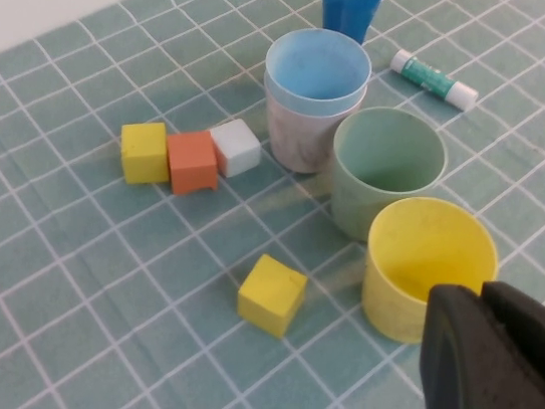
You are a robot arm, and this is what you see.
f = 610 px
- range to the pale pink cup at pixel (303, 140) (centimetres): 46
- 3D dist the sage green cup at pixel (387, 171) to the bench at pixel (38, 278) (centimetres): 28
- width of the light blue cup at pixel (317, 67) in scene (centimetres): 8
